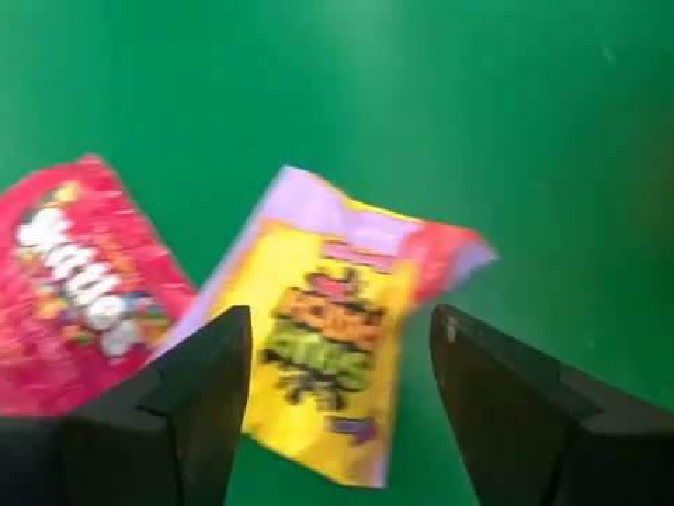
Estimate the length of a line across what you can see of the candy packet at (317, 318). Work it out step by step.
Actual size ≈ 8.0 cm
Edges: (258, 442), (372, 206)
Apparent size = √((372 - 258)² + (442 - 206)²) = 262 px
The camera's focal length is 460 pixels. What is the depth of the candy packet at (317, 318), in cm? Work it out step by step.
Depth = focal length · actual size / apparent size = 460 · 8.0 / 262 = 14.0 cm
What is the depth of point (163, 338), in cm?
12.7
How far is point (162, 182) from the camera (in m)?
0.16
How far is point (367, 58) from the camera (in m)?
0.17
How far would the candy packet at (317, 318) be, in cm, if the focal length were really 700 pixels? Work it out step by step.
Depth = focal length · actual size / apparent size = 700 · 8.0 / 262 = 21.4 cm
